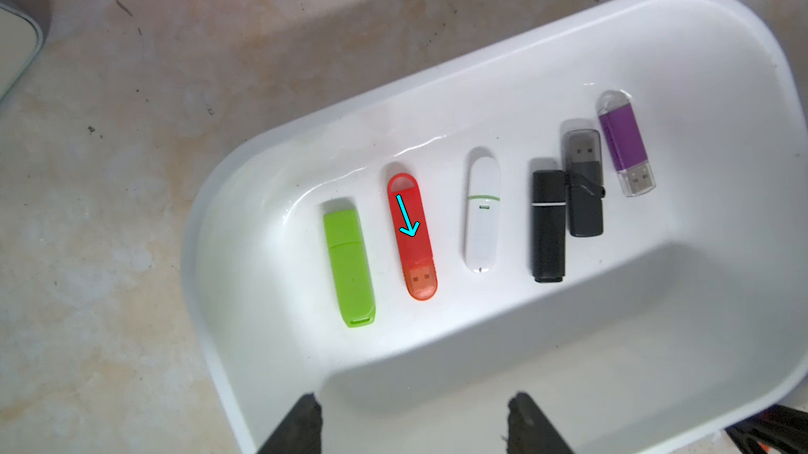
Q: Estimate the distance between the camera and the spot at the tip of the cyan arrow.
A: Maybe 18.7 centimetres.
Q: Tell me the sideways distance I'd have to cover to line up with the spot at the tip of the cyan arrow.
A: Should be 0.8 centimetres left.
